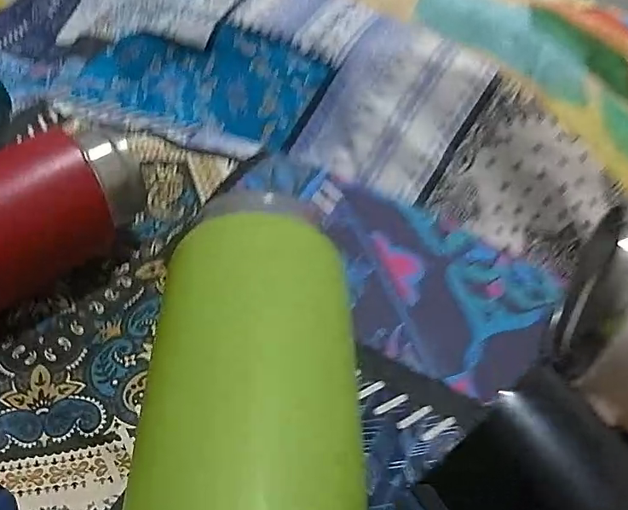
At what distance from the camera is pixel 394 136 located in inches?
16.62

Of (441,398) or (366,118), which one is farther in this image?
(366,118)

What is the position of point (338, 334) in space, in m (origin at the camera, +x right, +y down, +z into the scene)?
(0.007, 0.022, 0.144)

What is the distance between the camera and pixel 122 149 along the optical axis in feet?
0.661

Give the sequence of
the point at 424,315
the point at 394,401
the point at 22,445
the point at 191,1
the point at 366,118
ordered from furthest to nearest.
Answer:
the point at 191,1
the point at 366,118
the point at 424,315
the point at 394,401
the point at 22,445

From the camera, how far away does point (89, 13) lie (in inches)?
21.80

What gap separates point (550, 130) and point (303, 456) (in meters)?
0.400

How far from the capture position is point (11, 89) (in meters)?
0.515

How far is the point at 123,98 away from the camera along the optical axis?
470 millimetres

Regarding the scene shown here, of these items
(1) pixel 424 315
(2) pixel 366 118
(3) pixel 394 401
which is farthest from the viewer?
(2) pixel 366 118

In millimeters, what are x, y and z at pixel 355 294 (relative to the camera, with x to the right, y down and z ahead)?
(18, 16, 224)

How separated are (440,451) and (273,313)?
9.0 centimetres

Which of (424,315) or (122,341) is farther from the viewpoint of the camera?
(424,315)

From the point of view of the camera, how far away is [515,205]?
0.424 meters

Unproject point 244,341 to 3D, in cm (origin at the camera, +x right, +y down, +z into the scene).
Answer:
(-1.7, 2.1, 12.6)

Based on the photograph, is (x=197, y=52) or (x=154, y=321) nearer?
(x=154, y=321)

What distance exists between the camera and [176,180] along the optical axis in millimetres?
264

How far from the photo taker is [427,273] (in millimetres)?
239

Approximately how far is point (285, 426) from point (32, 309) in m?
0.141

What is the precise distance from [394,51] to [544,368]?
350mm

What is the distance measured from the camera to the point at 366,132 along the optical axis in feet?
1.387

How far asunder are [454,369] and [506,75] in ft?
1.050

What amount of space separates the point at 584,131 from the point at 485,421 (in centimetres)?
39.7
